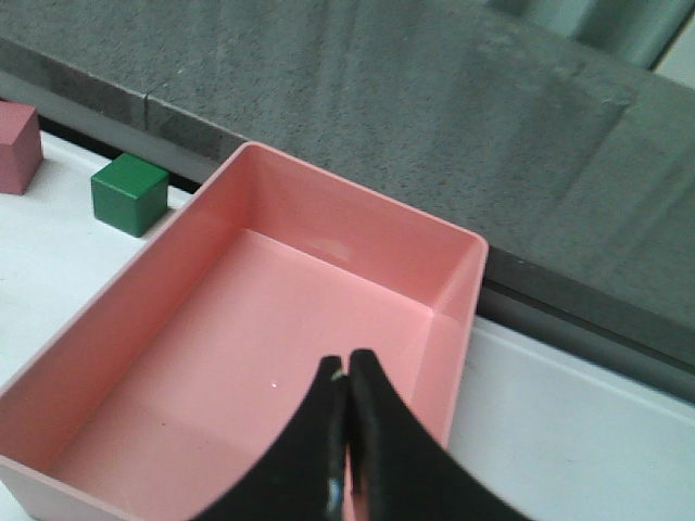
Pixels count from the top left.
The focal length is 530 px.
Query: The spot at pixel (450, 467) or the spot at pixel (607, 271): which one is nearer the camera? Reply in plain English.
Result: Of the two, the spot at pixel (450, 467) and the spot at pixel (607, 271), the one nearest the camera is the spot at pixel (450, 467).
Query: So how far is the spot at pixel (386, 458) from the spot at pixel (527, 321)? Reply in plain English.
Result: The spot at pixel (386, 458) and the spot at pixel (527, 321) sit about 488 mm from each other.
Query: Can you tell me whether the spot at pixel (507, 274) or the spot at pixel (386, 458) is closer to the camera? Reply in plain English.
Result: Of the spot at pixel (386, 458) and the spot at pixel (507, 274), the one nearer the lens is the spot at pixel (386, 458).
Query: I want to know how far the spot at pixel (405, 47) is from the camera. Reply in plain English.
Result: The estimated depth of the spot at pixel (405, 47) from the camera is 733 mm.
